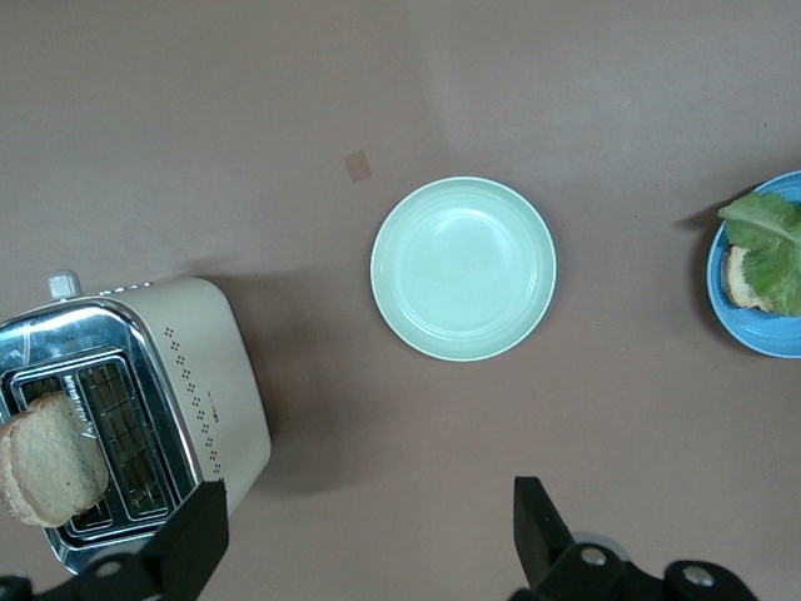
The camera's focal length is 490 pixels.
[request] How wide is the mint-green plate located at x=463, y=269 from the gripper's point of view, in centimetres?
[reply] 20.1 centimetres.
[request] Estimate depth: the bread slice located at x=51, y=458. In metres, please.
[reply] 0.391 metres.
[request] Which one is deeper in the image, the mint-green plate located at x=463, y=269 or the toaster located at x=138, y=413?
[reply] The mint-green plate.
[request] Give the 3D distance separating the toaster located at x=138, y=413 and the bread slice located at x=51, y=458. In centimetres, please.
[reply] 7.5 centimetres.
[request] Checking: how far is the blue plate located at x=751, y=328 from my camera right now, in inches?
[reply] 20.8 inches.
